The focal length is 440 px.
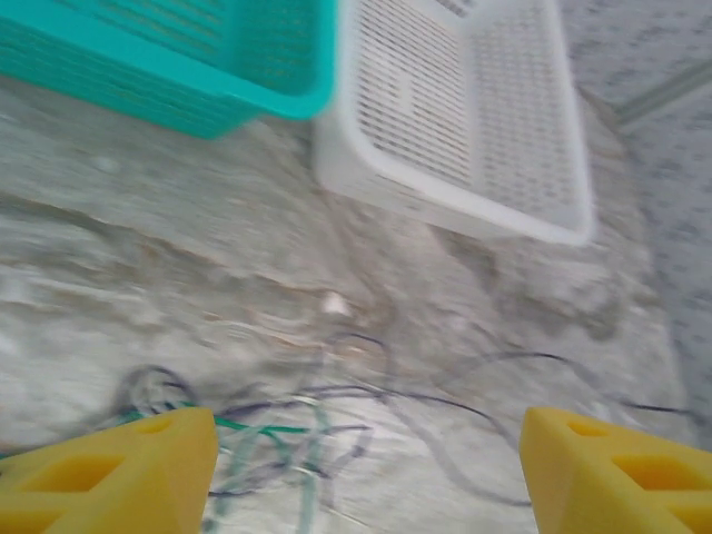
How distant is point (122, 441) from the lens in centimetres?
7.4

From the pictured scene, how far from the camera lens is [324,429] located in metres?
0.301

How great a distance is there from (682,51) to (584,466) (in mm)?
858

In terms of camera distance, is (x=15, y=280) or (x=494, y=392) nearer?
(x=15, y=280)

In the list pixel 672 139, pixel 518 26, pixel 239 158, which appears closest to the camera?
pixel 239 158

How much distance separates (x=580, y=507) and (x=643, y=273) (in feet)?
2.308

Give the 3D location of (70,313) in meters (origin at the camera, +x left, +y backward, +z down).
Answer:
(0.159, -0.236, 0.025)

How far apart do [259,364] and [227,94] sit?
16.8cm

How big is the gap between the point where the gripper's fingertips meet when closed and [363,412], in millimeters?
241

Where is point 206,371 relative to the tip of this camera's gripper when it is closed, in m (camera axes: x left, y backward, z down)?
(0.097, -0.175, 0.029)

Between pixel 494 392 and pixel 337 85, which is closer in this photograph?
pixel 337 85

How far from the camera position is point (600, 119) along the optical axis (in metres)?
0.716

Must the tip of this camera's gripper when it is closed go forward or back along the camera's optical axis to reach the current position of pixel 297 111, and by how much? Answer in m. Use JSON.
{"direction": "forward", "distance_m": 0.135}

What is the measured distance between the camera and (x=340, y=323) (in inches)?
13.06

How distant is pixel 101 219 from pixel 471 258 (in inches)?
12.57

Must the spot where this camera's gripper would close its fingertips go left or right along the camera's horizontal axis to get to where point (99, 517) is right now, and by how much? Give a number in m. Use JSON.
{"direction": "left", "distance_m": 0.035}

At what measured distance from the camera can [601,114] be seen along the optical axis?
72.5cm

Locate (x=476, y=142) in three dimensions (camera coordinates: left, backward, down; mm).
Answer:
(-126, -475, -136)

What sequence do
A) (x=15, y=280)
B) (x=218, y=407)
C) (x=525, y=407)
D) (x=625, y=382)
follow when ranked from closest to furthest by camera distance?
(x=15, y=280), (x=218, y=407), (x=525, y=407), (x=625, y=382)

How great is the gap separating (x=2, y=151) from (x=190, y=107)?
0.104m

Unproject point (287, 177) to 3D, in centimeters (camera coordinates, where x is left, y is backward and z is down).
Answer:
(5.7, -33.9, -7.0)

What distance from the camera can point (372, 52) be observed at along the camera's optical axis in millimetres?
424

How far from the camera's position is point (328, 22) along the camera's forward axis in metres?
0.256

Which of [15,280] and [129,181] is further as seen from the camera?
[129,181]

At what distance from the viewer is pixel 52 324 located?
230mm

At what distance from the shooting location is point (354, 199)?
371mm

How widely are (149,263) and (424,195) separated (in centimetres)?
17.4
